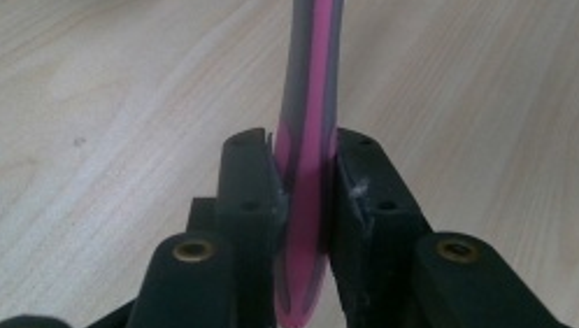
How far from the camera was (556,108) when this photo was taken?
9.37 inches

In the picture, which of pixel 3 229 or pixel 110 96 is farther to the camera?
pixel 110 96

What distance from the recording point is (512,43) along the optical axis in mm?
247

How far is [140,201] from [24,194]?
34 mm

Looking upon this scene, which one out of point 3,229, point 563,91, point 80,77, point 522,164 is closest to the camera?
point 3,229

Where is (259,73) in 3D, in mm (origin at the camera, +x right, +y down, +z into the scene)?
(-12, -35, 190)

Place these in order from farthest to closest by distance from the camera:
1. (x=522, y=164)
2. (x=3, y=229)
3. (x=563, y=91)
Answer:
(x=563, y=91) > (x=522, y=164) > (x=3, y=229)

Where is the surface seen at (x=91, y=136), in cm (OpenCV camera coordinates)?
(-6.4, -0.9, 15.9)

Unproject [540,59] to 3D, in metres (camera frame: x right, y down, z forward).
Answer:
(0.120, -0.050, 0.249)

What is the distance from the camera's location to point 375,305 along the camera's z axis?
0.08m

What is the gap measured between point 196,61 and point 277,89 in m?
0.03

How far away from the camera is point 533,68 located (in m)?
0.24

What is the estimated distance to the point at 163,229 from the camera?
0.15m

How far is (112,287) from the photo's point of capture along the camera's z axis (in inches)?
5.64

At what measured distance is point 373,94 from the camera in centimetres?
20.5

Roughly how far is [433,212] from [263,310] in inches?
5.13

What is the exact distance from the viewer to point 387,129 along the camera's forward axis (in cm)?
20.0

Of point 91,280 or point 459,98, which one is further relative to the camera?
point 459,98

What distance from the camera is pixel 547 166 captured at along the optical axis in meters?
0.22

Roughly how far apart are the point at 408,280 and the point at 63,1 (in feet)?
0.52

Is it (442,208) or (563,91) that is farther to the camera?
(563,91)

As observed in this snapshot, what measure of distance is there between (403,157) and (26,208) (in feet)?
0.44

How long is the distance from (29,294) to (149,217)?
0.04m
